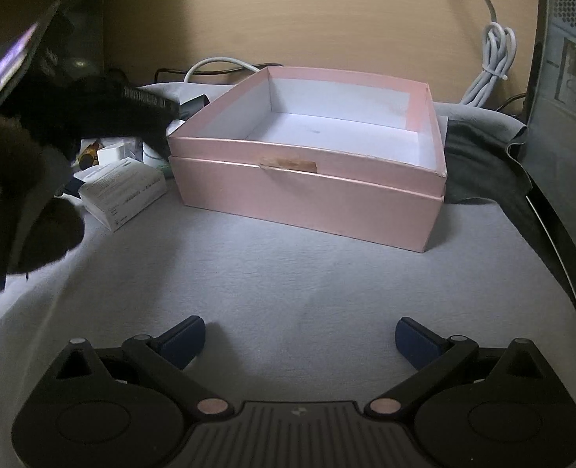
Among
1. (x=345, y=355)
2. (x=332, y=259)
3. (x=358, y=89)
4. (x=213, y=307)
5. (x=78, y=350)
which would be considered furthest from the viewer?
(x=358, y=89)

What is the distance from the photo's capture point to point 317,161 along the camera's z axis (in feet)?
0.57

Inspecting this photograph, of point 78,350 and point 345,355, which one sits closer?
point 78,350

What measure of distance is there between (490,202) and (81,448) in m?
0.32

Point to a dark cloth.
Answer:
(480, 162)

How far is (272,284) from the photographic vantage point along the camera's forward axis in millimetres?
180

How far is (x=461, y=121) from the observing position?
0.29 meters

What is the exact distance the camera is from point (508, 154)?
247 mm

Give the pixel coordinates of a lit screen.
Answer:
(7, 71)

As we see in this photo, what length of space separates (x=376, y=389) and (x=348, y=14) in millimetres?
409

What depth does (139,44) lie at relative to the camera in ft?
1.30

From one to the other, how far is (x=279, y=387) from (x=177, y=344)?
0.06 metres

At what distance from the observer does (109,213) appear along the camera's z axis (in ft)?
0.70

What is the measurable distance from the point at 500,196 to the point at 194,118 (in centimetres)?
29.3

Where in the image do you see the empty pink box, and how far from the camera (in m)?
(306, 189), 0.188 m

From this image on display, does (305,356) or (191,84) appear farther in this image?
(191,84)

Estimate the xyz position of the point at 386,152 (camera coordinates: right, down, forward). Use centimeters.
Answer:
(10.1, -8.4, 28.1)

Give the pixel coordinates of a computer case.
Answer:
(570, 103)

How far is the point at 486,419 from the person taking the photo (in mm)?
40

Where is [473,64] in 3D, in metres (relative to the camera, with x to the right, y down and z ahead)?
(0.241, -0.232, 0.283)

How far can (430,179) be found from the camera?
156mm
